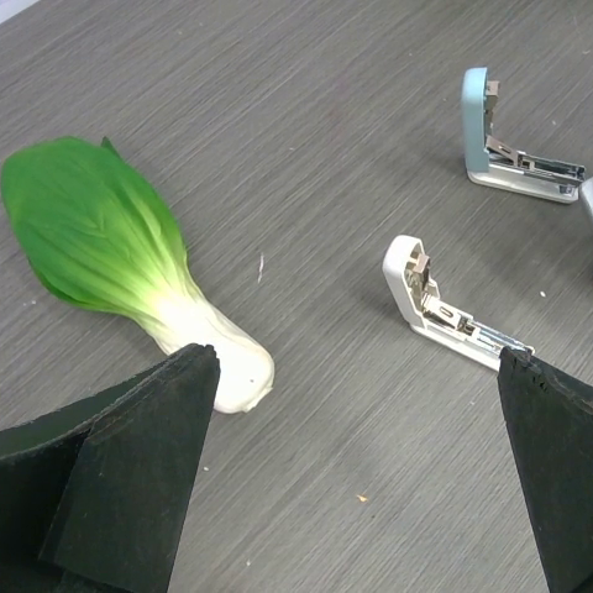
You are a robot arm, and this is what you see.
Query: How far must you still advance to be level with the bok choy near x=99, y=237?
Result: Around 15.9 cm
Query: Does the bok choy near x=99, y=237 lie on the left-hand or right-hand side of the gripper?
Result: Left
